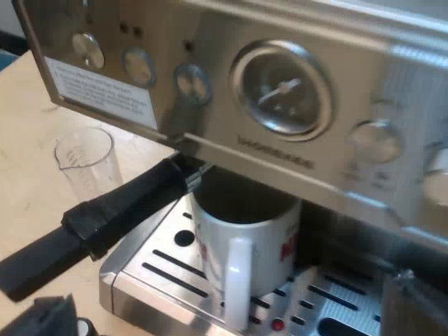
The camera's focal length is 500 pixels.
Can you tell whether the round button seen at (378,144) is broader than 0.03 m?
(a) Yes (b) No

b

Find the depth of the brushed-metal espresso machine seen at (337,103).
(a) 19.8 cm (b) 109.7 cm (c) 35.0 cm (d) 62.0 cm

a

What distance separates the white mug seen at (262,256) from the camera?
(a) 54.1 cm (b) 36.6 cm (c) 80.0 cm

b

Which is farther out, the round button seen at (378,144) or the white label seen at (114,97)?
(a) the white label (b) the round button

a

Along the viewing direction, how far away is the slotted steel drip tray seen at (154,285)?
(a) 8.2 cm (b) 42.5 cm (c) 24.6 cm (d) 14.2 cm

b

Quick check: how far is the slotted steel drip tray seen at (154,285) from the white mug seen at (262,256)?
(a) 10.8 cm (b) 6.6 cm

a

